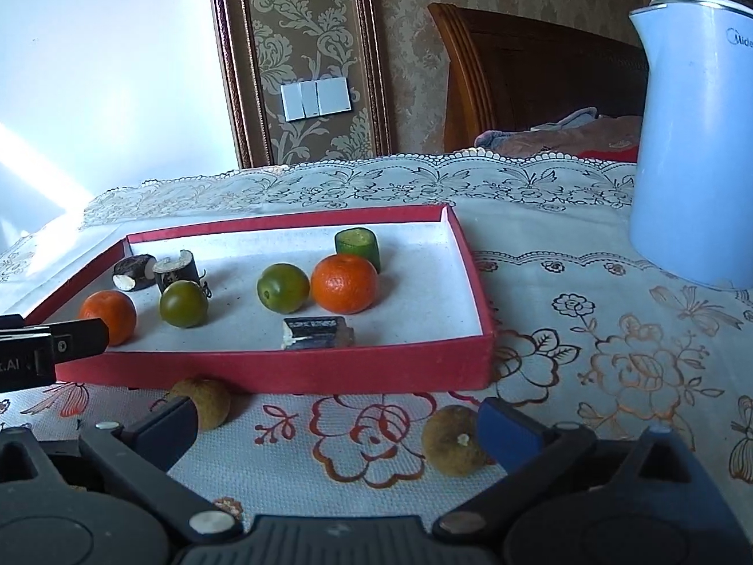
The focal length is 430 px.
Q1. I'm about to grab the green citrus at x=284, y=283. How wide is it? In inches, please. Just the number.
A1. 1.3

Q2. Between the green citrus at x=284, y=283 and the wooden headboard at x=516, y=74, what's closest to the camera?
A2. green citrus

